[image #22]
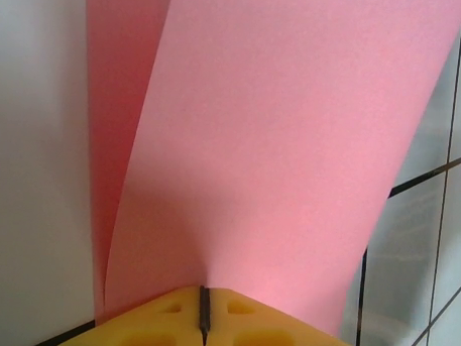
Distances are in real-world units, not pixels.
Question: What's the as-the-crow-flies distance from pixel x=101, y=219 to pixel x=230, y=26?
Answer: 0.049 metres

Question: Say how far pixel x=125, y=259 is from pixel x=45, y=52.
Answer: 0.042 metres

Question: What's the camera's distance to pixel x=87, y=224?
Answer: 0.072 metres

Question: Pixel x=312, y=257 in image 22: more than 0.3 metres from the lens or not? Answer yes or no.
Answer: no

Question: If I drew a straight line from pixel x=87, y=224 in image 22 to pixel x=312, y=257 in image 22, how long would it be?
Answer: 0.081 metres

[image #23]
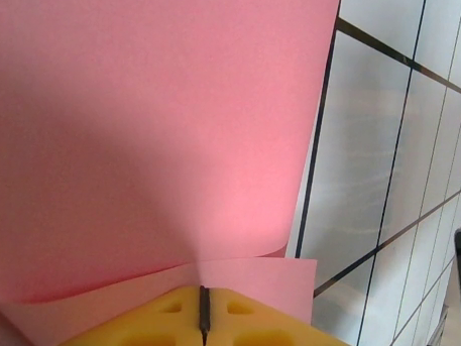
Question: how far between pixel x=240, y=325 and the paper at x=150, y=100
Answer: 0.045 metres

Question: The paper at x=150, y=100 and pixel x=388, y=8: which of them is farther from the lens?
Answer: pixel x=388, y=8

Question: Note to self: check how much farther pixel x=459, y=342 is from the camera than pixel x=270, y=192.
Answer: 0.495 metres

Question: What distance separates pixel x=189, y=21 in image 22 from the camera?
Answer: 0.080 metres

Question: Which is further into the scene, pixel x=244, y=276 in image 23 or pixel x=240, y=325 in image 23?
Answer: pixel x=244, y=276 in image 23

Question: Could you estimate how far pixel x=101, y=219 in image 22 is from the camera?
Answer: 0.074 metres

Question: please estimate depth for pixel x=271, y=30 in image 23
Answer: 0.101 metres

